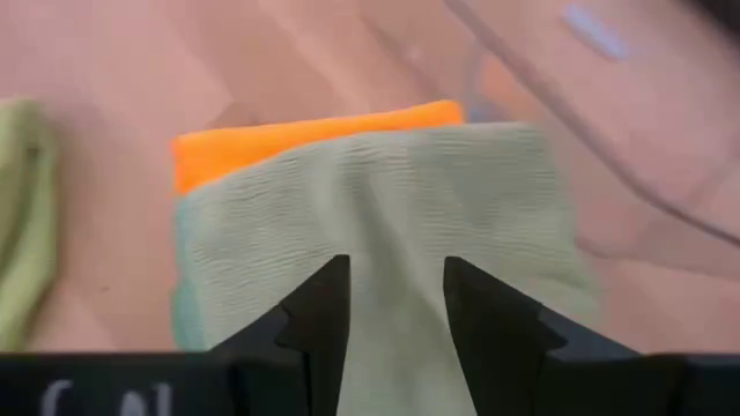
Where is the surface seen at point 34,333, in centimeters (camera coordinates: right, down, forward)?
(-18.8, 7.2, 20.8)

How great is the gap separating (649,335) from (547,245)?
0.102 metres

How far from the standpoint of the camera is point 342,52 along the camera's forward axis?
0.224 metres

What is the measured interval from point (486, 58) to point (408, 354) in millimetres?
171

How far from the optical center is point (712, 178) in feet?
0.689

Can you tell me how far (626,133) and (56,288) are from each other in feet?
1.110

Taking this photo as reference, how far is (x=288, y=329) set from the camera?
0.202 ft

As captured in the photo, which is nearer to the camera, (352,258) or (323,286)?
(323,286)

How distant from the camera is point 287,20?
228 millimetres

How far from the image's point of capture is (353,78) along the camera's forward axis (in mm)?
222

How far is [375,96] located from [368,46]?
3.2cm

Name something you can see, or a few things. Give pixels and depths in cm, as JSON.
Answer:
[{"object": "pale sage green towel", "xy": [382, 220], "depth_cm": 15.2}, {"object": "orange towel", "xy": [300, 132], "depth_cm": 18.3}]

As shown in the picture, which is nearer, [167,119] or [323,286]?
[323,286]

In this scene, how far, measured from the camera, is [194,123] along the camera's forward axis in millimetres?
221

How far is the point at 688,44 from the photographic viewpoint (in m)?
0.219

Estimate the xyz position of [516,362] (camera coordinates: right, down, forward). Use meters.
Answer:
(0.026, 0.028, 0.067)

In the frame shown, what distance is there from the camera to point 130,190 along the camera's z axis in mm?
218

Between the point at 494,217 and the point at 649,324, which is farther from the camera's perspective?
the point at 649,324
